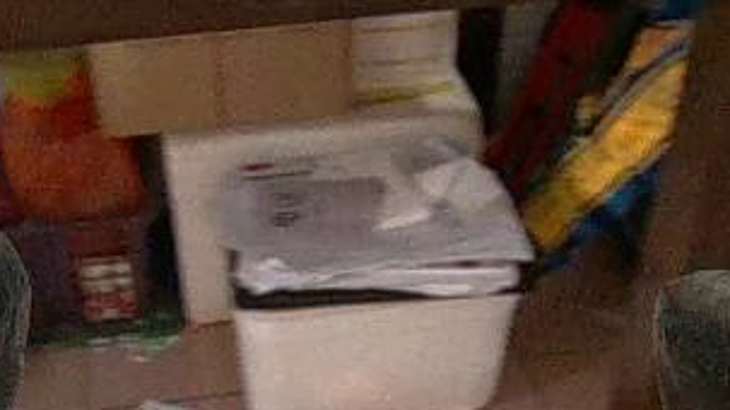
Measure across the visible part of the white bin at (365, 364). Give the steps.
Physical size: about 28.7 cm
Edges: (242, 371), (502, 357)
Size in pixels = sqrt((502 - 242)^2 + (371 - 357)^2) = 260 px
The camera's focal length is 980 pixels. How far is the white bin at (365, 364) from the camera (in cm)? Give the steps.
Distance = focal length * physical size / size in pixels = 980 * 28.7 / 260 = 108.2 cm
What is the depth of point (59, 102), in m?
1.153
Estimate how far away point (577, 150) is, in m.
1.119
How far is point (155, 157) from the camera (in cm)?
117.8
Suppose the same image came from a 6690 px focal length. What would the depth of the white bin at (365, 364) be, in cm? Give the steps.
Distance = focal length * physical size / size in pixels = 6690 * 28.7 / 260 = 738.5 cm
